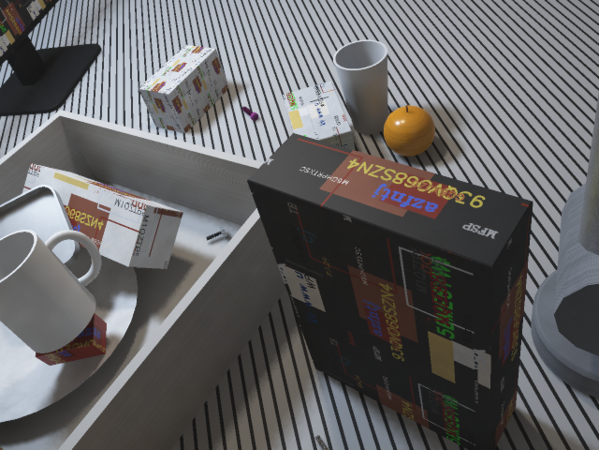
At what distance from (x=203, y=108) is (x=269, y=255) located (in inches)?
16.34

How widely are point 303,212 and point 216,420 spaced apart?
0.287 meters

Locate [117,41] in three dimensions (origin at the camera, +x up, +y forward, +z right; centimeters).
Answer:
(37.0, 124.2, -36.8)

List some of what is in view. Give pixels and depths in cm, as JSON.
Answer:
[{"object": "box", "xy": [402, 282], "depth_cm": 41.2}]

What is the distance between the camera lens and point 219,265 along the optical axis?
58.8cm

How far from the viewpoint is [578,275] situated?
1.560 feet

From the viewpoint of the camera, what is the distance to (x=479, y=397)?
1.506ft

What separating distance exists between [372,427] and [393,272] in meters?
0.225

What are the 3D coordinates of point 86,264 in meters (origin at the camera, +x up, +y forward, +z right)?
(-0.051, 0.786, -0.272)

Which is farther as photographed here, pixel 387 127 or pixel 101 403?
pixel 387 127

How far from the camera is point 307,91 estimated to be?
0.839m

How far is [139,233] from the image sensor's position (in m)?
0.680

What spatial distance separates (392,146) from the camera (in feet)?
2.618

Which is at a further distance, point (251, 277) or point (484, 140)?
point (484, 140)

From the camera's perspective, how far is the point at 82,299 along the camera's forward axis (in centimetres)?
63.3

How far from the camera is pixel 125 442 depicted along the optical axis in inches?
21.20

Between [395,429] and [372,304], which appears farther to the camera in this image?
[395,429]

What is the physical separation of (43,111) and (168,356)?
71.5 cm
